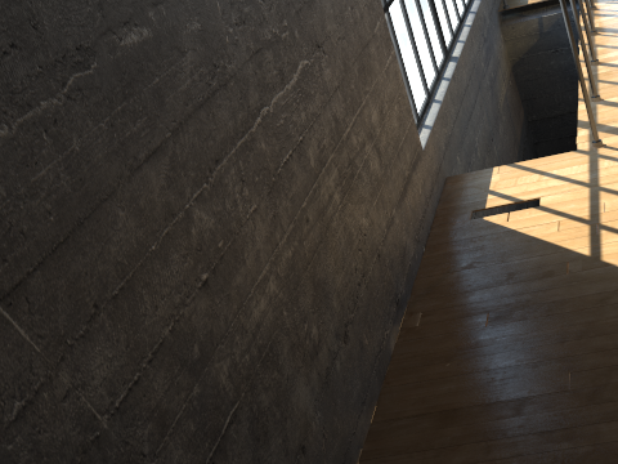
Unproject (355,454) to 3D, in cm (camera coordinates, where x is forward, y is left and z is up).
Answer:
(284, -12, -52)

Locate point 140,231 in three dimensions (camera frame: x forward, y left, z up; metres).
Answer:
(1.98, 0.28, 0.00)

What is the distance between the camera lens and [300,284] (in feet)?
8.77

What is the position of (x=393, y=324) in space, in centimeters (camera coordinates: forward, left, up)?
(334, -24, -26)

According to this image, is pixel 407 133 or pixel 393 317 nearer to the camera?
pixel 393 317

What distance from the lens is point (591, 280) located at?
329 centimetres

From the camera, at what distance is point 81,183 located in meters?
1.82

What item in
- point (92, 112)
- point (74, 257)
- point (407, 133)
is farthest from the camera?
point (407, 133)

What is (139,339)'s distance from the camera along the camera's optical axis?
192cm

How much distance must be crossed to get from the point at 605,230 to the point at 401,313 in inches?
27.9

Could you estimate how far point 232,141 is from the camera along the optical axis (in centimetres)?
243

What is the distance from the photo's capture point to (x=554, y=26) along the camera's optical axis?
6.72 metres

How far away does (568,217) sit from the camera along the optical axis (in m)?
3.73

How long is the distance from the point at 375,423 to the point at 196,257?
987mm

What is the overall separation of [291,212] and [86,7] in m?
0.91

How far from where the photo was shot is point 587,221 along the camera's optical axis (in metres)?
3.66

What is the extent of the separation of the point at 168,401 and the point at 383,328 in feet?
4.37

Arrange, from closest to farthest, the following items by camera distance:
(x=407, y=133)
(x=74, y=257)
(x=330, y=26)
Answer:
1. (x=74, y=257)
2. (x=330, y=26)
3. (x=407, y=133)

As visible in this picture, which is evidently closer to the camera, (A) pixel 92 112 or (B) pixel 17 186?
(B) pixel 17 186

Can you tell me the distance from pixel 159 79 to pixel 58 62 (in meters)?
0.35

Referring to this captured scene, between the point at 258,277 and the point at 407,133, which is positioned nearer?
the point at 258,277

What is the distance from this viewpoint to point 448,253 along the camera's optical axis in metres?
3.77

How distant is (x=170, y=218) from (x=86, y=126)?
11.5 inches
